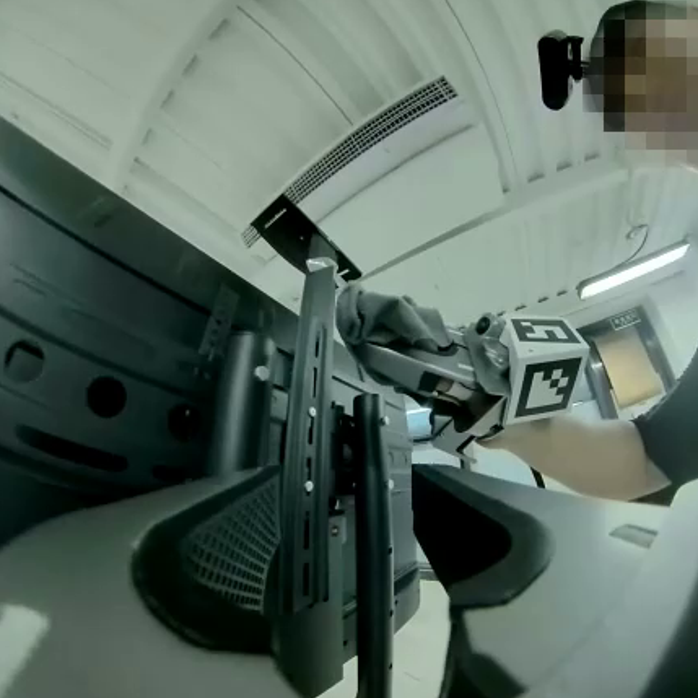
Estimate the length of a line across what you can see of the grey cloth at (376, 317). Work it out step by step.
Physical span ≈ 9.0 cm
Endpoints: (335, 314), (444, 322)
Apparent span = sqrt((444 - 335)^2 + (322 - 314)^2) = 109 px
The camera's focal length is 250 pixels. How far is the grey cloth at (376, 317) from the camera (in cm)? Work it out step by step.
Depth = focal length * physical span / apparent span = 250 * 9.0 / 109 = 20.6 cm
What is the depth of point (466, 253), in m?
1.89
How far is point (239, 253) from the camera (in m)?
1.79
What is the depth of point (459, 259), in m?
1.96
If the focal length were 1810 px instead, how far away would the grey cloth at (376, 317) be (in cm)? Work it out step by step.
Depth = focal length * physical span / apparent span = 1810 * 9.0 / 109 = 149.4 cm
